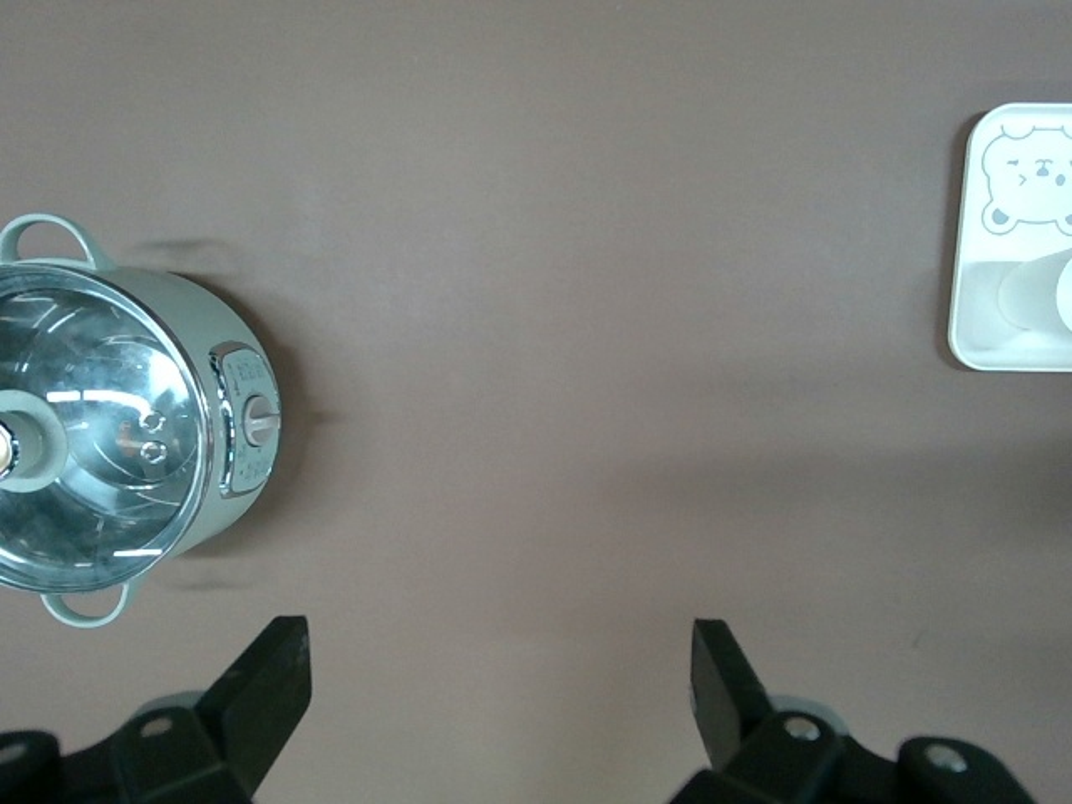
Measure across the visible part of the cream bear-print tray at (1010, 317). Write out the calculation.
Physical size ≈ 22.2 cm
Edges: (1010, 104), (1010, 369)
Apparent size = 369 - 104 = 265 px
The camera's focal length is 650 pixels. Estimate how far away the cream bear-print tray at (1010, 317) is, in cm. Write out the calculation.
Depth = focal length · physical size / apparent size = 650 · 22.2 / 265 = 54.5 cm
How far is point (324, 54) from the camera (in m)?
0.55
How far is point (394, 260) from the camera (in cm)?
57.5
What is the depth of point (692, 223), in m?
0.56
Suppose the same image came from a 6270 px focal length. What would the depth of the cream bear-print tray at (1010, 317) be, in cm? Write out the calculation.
Depth = focal length · physical size / apparent size = 6270 · 22.2 / 265 = 525.3 cm
